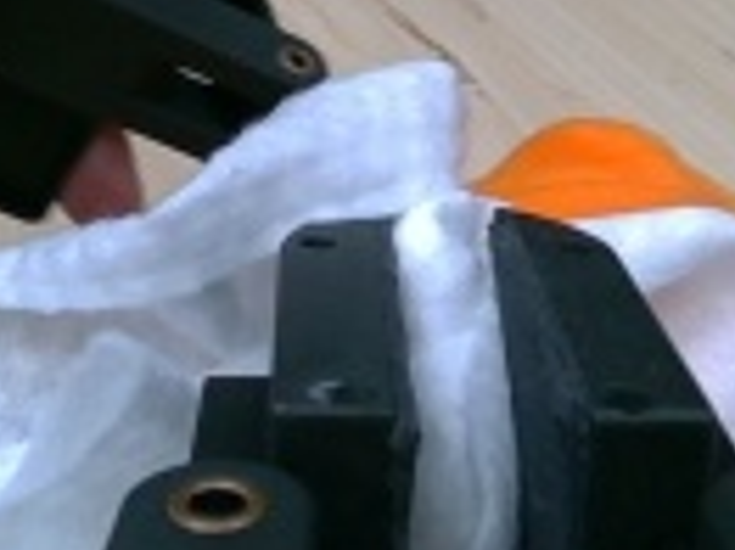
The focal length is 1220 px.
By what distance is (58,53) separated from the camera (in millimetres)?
157

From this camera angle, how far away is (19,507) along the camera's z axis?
8.7cm

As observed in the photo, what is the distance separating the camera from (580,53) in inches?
14.84

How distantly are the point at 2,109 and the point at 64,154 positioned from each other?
1.1 cm

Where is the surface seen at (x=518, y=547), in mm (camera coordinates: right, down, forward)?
(10, 18, 82)

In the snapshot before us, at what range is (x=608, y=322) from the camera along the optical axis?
78 mm

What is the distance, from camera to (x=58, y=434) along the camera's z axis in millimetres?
90

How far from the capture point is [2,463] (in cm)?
9.0

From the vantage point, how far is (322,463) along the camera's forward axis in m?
0.071

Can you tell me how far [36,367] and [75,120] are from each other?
0.087 meters

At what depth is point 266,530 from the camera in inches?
2.55

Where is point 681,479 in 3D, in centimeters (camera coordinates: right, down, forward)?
(1.7, 1.1, 7.0)

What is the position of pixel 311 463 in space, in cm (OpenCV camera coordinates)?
(-0.3, 1.1, 7.2)

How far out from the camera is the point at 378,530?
72mm
